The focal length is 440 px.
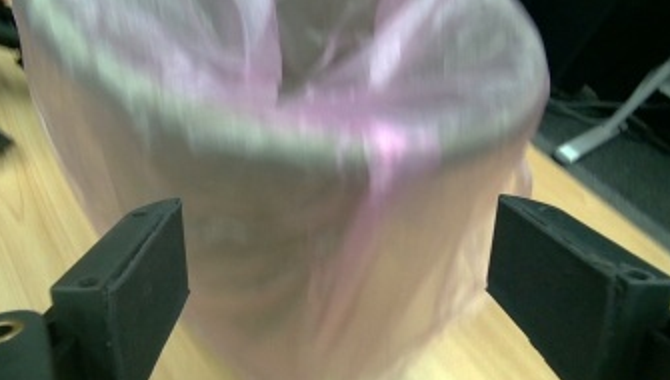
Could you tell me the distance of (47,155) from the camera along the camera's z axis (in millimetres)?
324

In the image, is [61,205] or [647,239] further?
[647,239]

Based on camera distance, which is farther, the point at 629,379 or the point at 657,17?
the point at 657,17

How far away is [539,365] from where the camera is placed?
326 millimetres

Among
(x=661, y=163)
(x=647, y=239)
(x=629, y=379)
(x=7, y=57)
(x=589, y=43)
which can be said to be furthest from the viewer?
(x=661, y=163)

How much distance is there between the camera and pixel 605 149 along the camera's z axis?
1805mm

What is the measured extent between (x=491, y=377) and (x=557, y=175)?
0.263 metres

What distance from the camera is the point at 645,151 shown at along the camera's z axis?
187.2 centimetres

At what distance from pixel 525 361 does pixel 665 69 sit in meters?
1.741

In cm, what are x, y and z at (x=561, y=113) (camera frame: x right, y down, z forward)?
(94.4, -32.3, 189.4)

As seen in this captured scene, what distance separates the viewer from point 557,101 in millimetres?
1909

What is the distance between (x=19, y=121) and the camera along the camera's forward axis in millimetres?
338

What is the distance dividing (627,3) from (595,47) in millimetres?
167

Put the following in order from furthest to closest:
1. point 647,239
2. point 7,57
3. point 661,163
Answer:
point 661,163 → point 647,239 → point 7,57

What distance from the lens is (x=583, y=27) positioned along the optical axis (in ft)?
5.047

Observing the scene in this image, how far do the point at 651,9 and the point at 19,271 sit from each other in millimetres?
1880

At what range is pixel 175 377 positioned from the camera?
0.822 feet

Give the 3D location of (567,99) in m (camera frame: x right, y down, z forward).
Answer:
(0.988, -0.389, 1.932)

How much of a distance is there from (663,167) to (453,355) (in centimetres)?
195.5

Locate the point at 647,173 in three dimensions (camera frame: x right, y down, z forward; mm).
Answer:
(1204, -66, 1768)

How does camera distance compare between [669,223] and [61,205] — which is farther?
[669,223]

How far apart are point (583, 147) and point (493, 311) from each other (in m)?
1.614

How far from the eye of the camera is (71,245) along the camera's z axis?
284 millimetres
